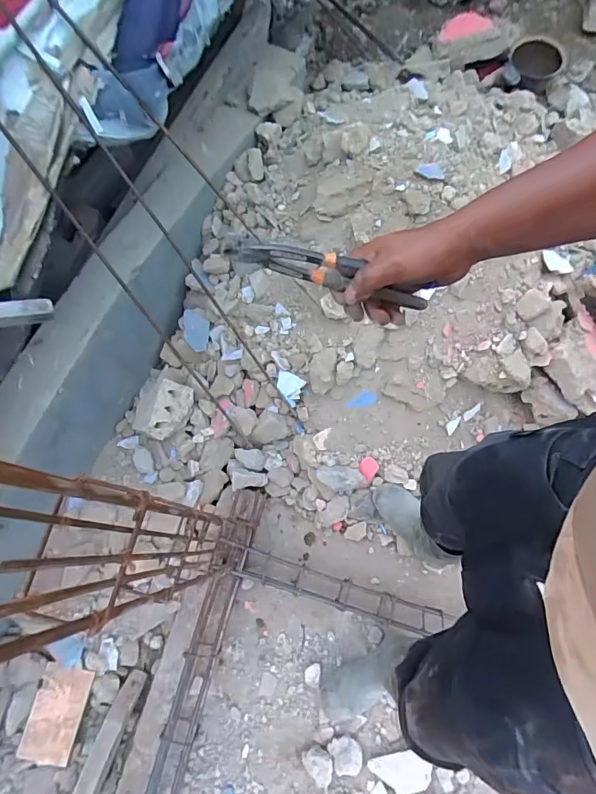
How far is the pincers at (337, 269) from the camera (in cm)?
47.2
